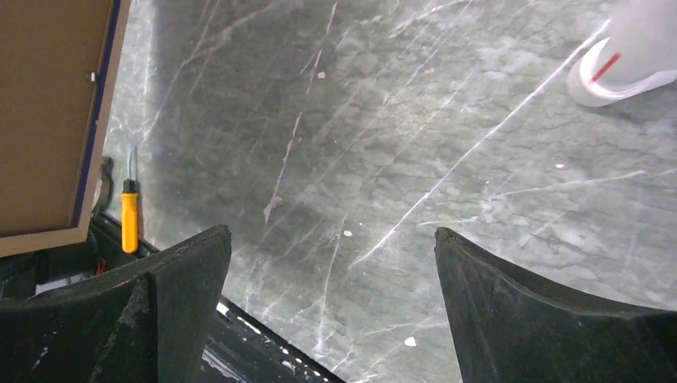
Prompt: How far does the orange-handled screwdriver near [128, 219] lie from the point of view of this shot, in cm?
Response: 41 cm

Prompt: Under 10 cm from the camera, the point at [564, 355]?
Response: Yes

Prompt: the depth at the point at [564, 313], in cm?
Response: 6 cm

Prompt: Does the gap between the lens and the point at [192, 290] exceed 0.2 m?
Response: No

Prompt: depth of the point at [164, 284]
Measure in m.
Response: 0.09 m

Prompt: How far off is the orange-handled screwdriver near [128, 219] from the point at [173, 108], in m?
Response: 0.15 m

